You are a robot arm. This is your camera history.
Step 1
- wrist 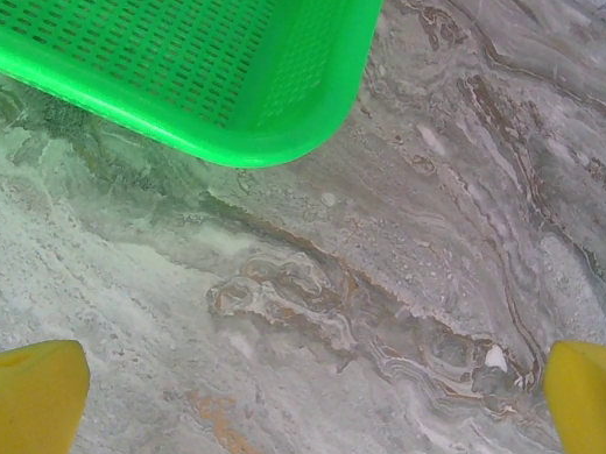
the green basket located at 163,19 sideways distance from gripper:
4 in left
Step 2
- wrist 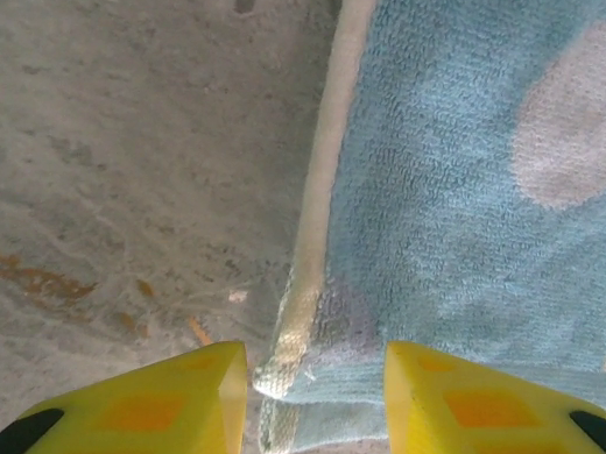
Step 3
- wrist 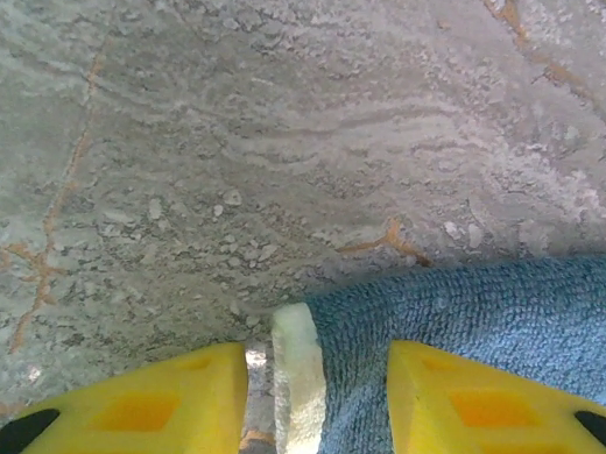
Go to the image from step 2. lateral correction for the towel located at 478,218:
right
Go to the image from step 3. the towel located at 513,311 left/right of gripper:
right
